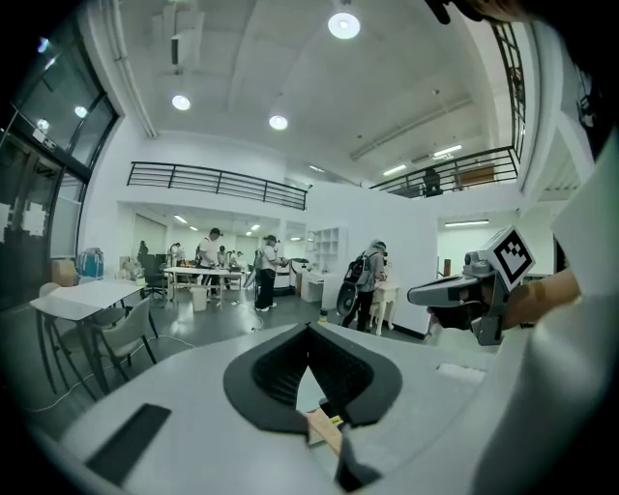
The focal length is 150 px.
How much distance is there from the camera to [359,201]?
3188mm

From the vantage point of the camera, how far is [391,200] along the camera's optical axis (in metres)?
2.52

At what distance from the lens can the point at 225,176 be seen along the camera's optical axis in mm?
4184

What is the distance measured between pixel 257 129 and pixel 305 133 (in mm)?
1927

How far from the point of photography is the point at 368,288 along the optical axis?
2.05 metres

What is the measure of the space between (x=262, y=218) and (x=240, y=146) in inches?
114.14

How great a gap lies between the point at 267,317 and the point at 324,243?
2297 mm

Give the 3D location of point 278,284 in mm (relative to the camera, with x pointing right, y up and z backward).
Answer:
(-871, -1021, -4085)

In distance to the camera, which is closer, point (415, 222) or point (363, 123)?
point (415, 222)

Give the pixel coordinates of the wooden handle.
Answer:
[324,425]

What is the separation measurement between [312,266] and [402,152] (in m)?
6.35

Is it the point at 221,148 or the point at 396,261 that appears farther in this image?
the point at 221,148

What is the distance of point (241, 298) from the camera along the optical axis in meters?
3.51

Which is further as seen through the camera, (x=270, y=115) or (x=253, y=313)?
(x=270, y=115)

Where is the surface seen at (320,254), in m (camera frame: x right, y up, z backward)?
(0.329, -0.153, -3.957)

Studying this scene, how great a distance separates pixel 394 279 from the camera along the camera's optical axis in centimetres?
237.2

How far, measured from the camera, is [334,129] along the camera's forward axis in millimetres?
4765

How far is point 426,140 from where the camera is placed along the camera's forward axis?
4.09 m
